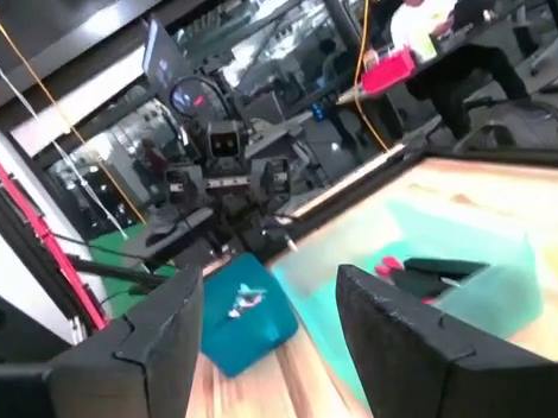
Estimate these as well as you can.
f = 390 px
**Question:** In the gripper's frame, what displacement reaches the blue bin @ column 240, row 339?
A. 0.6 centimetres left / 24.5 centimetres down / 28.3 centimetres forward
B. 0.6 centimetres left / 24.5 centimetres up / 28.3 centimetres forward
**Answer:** A

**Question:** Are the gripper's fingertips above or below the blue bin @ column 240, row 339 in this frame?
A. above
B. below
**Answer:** A

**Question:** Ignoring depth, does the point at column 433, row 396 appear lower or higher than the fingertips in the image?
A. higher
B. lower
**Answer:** B

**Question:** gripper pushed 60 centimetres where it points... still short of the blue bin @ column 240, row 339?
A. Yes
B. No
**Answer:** B

